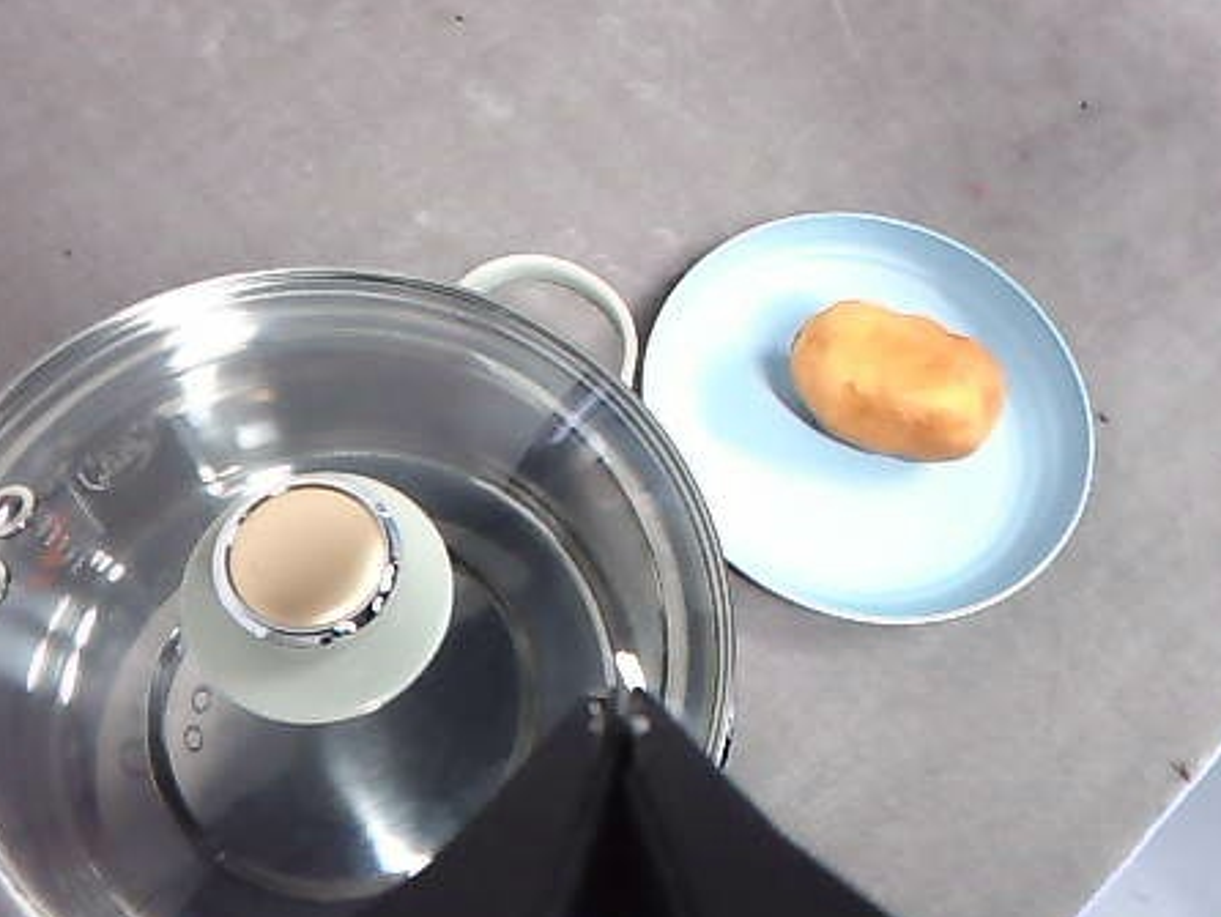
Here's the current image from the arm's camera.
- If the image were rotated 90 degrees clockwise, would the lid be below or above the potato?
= above
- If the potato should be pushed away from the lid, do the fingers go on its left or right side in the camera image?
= left
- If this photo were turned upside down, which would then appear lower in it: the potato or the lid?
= the potato
